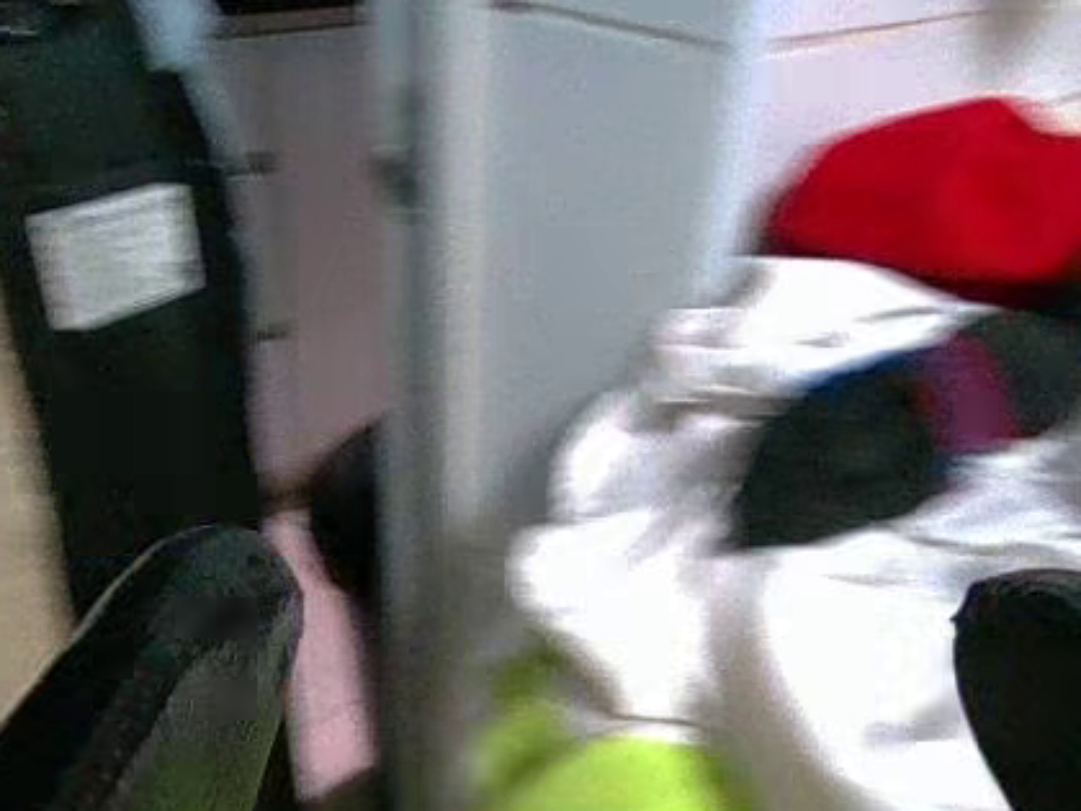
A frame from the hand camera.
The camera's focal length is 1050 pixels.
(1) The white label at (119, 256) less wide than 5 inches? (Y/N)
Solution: Y
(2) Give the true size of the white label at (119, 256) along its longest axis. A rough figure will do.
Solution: 3 inches
